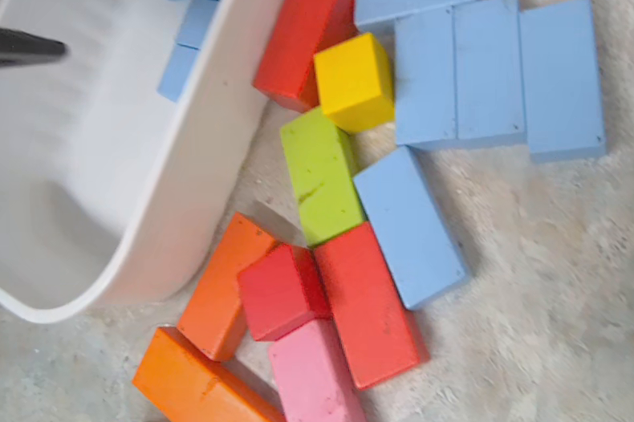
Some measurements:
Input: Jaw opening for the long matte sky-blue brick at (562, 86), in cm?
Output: Close to 3.0 centimetres.
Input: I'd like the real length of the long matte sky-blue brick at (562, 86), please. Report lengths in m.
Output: I'd guess 0.064 metres.
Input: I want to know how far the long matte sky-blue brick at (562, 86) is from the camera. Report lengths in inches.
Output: The long matte sky-blue brick at (562, 86) sits about 8.8 inches away.
